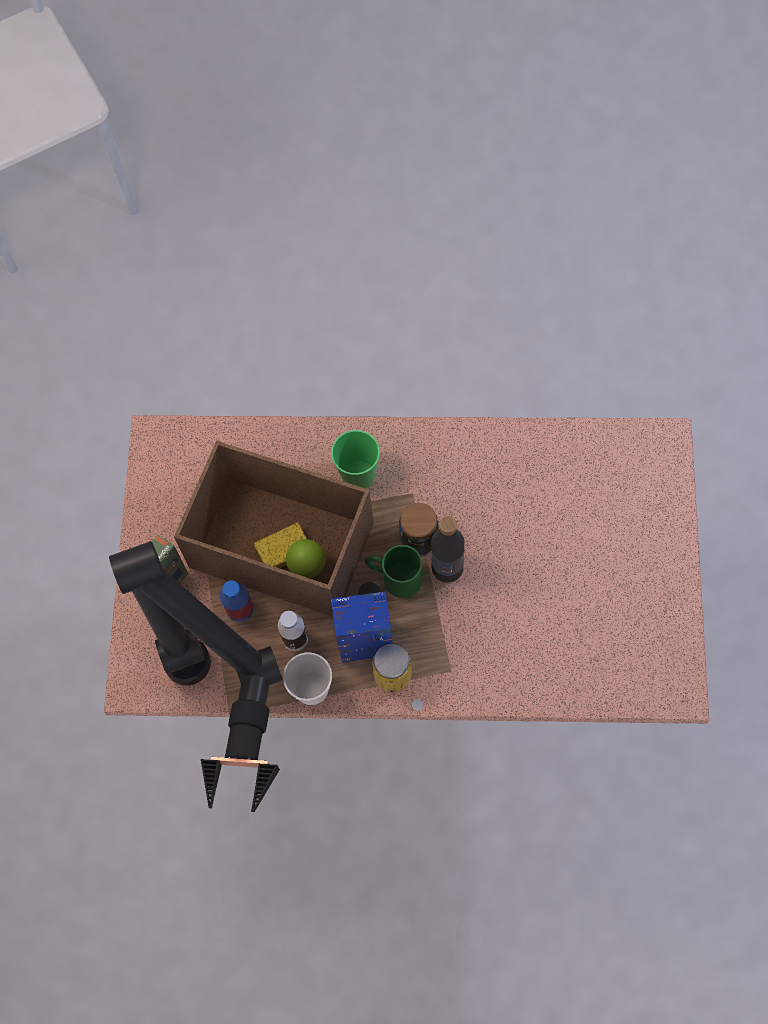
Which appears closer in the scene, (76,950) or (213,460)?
(213,460)

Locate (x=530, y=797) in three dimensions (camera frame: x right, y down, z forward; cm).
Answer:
(35.4, 69.0, 346.1)

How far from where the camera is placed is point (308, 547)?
262.2cm

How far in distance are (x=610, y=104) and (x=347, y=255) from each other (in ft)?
2.983

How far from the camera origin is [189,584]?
2708 mm

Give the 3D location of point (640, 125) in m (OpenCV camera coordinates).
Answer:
(0.744, -1.121, 4.152)

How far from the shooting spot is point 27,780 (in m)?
3.523

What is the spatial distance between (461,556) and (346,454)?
1.071ft

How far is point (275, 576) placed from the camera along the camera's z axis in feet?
8.403

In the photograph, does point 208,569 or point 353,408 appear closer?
point 208,569

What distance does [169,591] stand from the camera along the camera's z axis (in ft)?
7.637

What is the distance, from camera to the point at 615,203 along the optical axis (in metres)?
4.060

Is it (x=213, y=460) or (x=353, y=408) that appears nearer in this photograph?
(x=213, y=460)

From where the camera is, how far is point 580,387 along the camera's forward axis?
12.646 feet

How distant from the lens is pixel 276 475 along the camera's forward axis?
8.737 ft

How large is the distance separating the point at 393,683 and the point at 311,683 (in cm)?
16.6

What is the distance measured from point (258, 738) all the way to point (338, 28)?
261.9 centimetres
